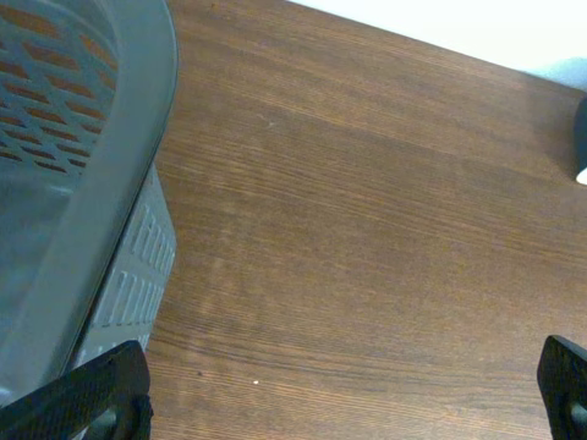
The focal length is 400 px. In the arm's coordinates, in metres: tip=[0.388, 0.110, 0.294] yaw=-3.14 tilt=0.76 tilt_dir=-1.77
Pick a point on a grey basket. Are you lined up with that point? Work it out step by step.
Grey basket: at (66, 61)
Going straight down, the gripper lands at: (285, 343)
Offset right in the image ≈ -0.136 m
Offset up in the image ≈ 0.148 m
Image right, in the arm's axes = (cos(yaw), sin(yaw)) = (cos(-3.14), sin(-3.14)) = (-1.000, -0.002)
Image up, in the arm's axes = (-sin(yaw), cos(yaw)) = (0.002, -1.000)
Move = offset right × image right + offset up × image up = -0.136 × (-1.000, -0.002) + 0.148 × (0.002, -1.000) = (0.136, -0.148) m
Target = tip + move = (0.388, 0.110) + (0.136, -0.148) = (0.524, -0.038) m
Length of the move = √(0.136² + (-0.148)²) = 0.201 m
Lined up (within 0.02 m)? 0.201 ≥ 0.02, so no
